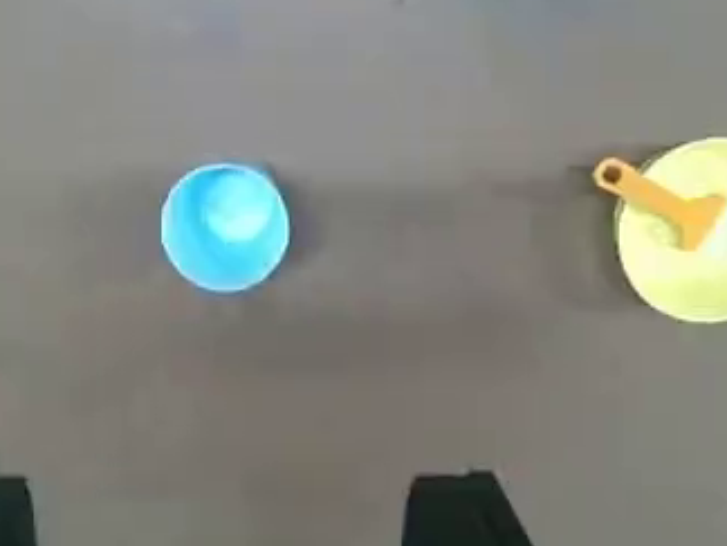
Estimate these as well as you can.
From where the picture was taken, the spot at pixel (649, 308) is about 62.7 centimetres away.
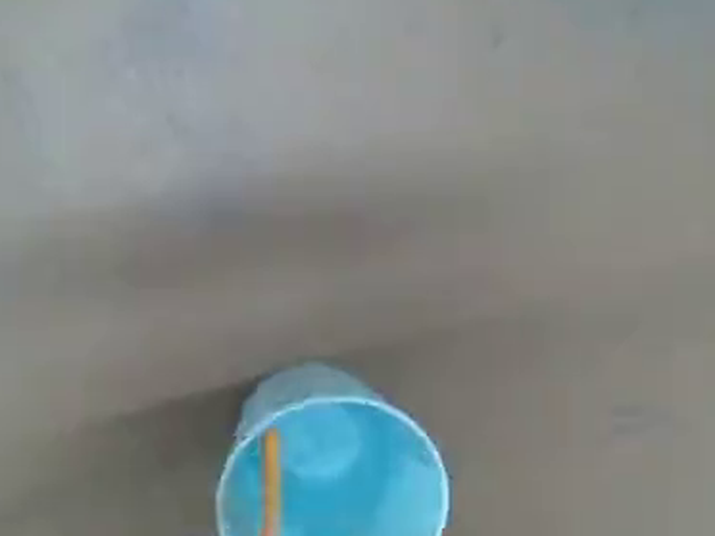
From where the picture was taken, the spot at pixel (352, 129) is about 29.9 centimetres away.
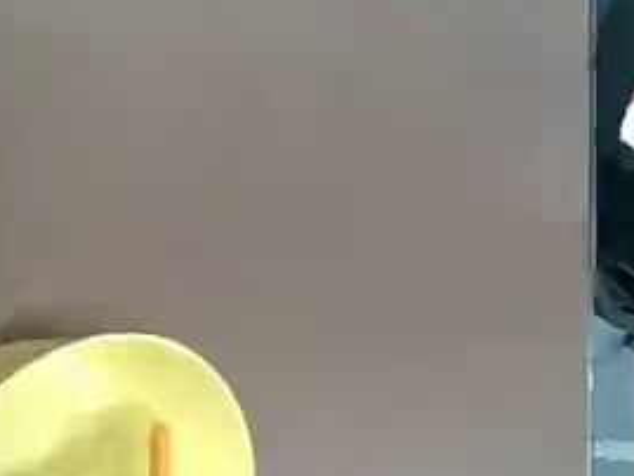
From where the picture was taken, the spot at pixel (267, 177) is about 32.8 centimetres away.
